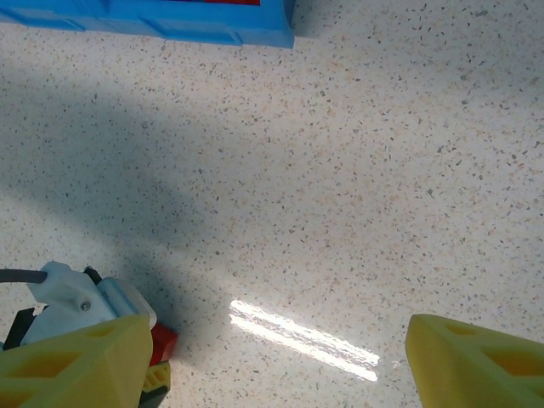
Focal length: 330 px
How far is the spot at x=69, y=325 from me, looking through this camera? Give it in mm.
About 210 mm.
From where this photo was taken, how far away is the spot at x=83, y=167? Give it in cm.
Around 33.3 cm.
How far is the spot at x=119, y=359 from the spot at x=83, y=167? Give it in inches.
Roughly 12.2 in.
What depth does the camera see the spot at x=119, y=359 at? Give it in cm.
The spot at x=119, y=359 sits about 7.5 cm away.
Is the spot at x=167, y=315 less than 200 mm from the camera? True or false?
false
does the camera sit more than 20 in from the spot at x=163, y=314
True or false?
false
